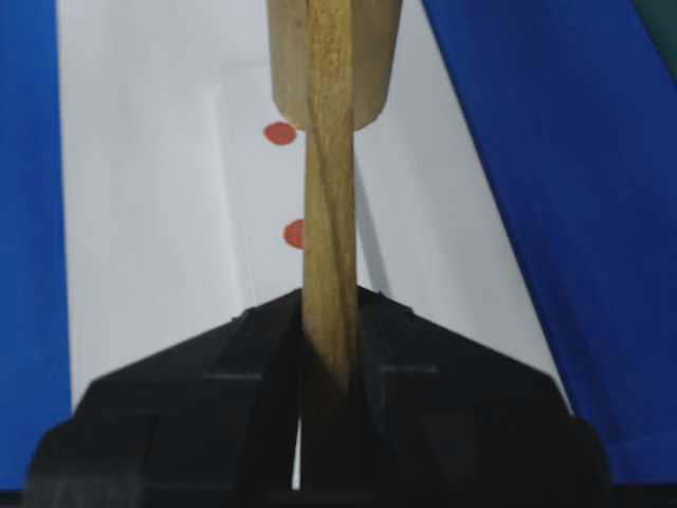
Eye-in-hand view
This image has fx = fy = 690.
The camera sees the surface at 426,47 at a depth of 41.3 centimetres.
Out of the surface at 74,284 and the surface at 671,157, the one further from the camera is the surface at 671,157.
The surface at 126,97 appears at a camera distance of 37.7 centimetres.
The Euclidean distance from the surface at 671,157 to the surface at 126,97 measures 31.0 centimetres.
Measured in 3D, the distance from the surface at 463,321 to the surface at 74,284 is 18.6 centimetres.
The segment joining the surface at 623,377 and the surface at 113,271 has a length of 25.0 centimetres.
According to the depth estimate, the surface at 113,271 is 33.0 centimetres from the camera.
